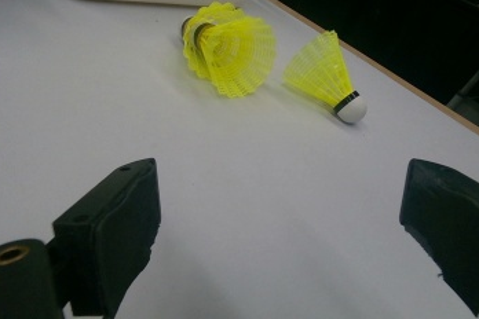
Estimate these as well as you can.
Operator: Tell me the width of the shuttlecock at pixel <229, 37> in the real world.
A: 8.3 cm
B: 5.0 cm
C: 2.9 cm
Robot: A
